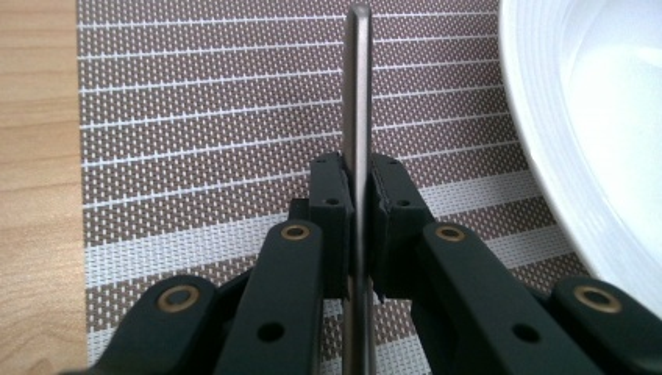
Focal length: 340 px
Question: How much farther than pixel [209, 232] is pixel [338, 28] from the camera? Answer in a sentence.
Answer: Subtracting the depth of pixel [209, 232] from that of pixel [338, 28] gives 0.032 m.

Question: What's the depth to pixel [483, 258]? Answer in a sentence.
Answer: The range from the camera to pixel [483, 258] is 0.067 m.

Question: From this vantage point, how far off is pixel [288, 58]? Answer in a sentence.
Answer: The camera sees pixel [288, 58] at a depth of 0.125 m.

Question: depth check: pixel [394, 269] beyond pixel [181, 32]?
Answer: no

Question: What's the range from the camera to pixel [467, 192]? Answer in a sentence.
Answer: The camera sees pixel [467, 192] at a depth of 0.122 m.

